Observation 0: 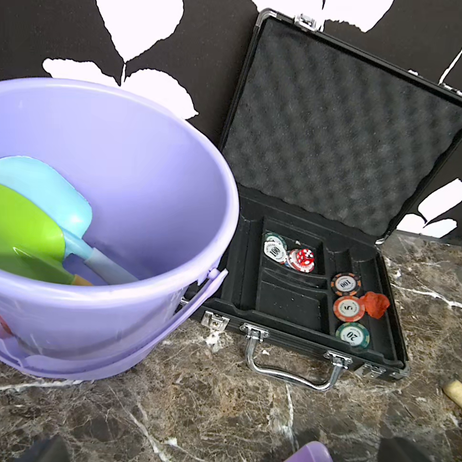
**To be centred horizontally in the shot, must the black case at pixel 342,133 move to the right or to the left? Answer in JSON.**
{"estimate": "left"}

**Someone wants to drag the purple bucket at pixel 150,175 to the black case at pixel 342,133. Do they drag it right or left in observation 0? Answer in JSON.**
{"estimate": "right"}

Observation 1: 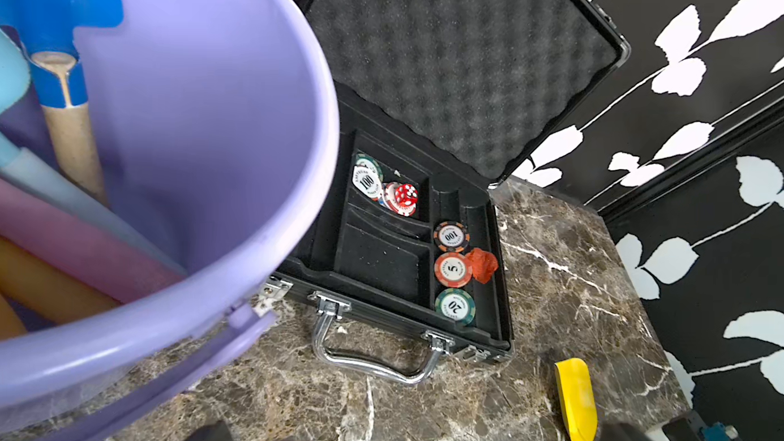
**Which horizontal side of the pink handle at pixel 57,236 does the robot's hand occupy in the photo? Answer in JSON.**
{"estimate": "right"}

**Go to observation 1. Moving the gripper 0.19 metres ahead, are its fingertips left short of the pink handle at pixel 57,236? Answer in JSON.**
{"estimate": false}

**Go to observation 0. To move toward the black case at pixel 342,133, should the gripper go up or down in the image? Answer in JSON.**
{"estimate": "up"}

